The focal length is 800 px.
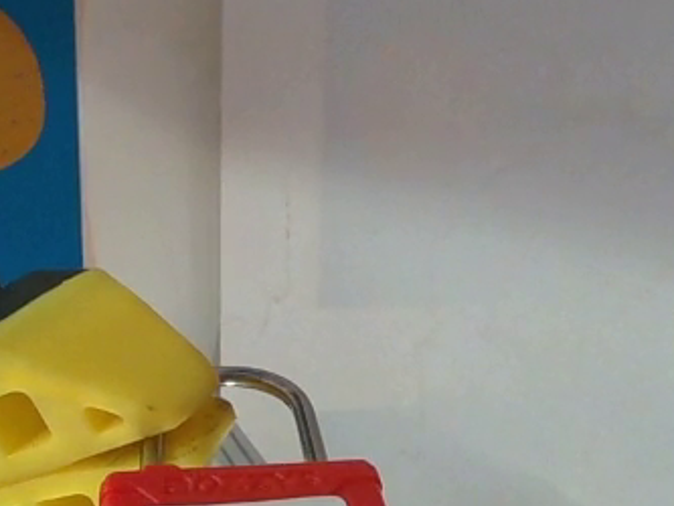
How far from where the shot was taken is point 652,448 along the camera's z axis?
0.250 metres

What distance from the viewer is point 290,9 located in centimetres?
55.9

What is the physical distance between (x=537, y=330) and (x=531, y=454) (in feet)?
0.158

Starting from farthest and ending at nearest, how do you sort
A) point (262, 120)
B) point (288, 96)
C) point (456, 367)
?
point (262, 120) → point (288, 96) → point (456, 367)

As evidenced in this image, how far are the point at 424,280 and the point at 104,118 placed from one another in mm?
470

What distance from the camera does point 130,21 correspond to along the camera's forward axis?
745 millimetres

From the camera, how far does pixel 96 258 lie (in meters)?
0.767

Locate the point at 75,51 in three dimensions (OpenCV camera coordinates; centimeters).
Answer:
(-24.2, -18.6, 73.3)

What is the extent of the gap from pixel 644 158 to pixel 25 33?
61.9 cm

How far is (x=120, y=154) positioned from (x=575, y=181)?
56.1 centimetres

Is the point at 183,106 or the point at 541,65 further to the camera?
the point at 183,106

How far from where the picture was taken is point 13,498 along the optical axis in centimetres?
12.9

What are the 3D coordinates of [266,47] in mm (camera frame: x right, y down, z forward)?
(-55, -154, 612)

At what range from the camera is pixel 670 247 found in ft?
0.802

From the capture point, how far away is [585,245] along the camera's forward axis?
280mm

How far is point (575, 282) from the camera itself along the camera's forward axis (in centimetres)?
28.4

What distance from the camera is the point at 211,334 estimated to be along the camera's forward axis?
32.34 inches

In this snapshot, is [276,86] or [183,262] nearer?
[276,86]

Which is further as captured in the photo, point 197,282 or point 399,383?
point 197,282

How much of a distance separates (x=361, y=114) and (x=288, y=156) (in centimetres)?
12.8

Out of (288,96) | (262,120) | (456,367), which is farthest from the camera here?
(262,120)

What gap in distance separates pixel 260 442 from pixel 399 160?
33.9 centimetres

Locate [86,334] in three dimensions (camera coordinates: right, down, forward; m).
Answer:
(-0.042, 0.014, 0.130)
